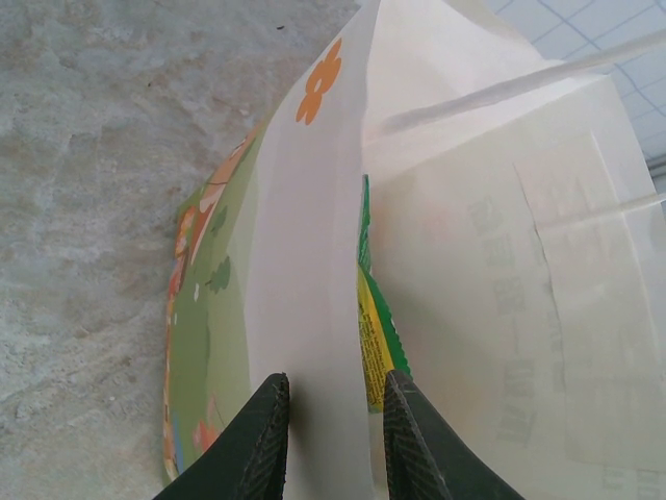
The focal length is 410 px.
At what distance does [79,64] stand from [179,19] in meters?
0.102

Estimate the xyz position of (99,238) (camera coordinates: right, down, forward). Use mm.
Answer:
(-169, -10, 294)

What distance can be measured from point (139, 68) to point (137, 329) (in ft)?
0.705

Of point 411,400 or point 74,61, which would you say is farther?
point 74,61

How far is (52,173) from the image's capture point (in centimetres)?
28.8

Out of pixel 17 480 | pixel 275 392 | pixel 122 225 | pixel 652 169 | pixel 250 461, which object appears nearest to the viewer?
pixel 250 461

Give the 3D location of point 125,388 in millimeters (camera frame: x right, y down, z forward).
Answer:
(-144, 95, 283)

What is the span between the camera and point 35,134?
28.8 centimetres

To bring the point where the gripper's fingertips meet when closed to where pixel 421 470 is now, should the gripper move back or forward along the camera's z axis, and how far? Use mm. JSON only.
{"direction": "back", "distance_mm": 36}

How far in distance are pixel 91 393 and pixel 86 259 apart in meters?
0.091

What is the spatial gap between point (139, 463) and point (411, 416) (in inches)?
10.97

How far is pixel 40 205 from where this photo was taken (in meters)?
0.280

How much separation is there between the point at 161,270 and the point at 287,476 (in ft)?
0.850

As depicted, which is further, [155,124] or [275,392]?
[155,124]

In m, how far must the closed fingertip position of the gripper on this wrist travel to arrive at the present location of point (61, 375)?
0.251

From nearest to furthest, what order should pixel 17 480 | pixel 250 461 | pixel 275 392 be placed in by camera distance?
pixel 250 461, pixel 275 392, pixel 17 480

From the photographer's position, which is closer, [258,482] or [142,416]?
[258,482]

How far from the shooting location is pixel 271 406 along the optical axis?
0.075m

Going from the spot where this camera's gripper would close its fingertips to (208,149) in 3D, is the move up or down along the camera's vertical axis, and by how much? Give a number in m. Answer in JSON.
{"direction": "up", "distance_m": 0.122}

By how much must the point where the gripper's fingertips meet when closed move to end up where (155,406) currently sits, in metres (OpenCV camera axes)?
(-0.127, 0.077, 0.193)

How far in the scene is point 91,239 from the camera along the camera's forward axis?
292mm

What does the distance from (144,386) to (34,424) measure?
6.5 centimetres

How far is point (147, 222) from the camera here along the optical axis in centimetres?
31.4

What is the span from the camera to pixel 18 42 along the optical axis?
295 mm

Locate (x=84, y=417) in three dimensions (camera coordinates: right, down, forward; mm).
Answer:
(-163, 109, 267)

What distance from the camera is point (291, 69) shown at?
0.420 m

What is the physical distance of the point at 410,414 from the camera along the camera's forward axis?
0.071 m
